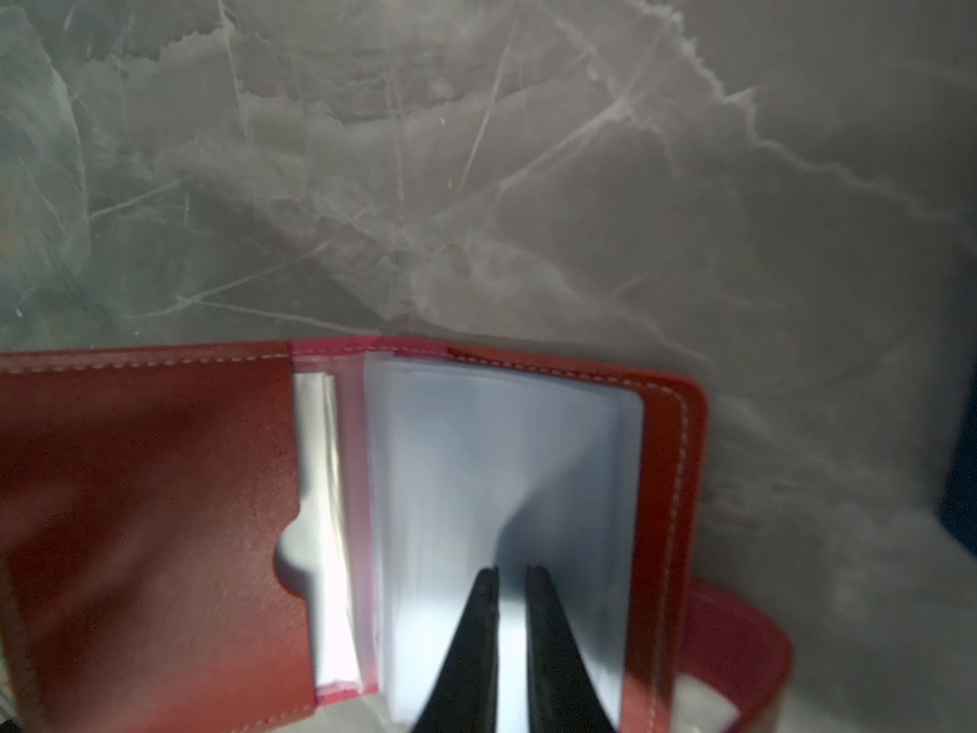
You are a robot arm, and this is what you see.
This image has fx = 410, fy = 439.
The distance from the fingertips to the card holder at (138, 507) is 0.085 metres.
